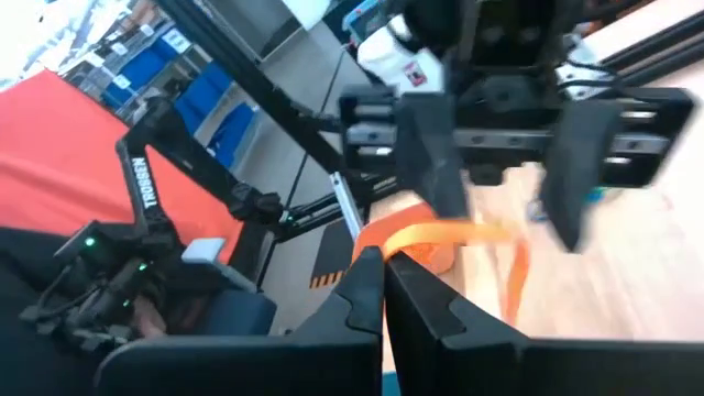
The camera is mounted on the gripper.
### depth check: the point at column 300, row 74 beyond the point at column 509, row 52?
yes

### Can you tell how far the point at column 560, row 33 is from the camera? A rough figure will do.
0.2 m

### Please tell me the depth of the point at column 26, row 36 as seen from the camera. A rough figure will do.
3.0 m

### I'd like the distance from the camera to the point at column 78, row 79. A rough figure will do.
2.8 m

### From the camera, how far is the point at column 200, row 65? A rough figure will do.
3.8 m

